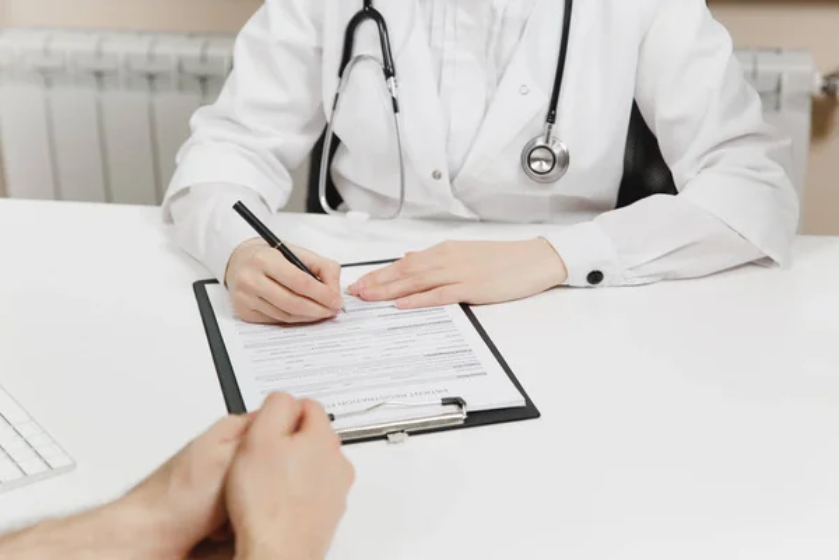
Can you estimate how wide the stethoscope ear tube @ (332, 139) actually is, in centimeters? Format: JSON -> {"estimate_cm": 7.6}
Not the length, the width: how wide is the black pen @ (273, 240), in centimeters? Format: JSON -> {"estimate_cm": 0.9}
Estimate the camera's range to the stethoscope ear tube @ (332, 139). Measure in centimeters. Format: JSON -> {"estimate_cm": 151.0}
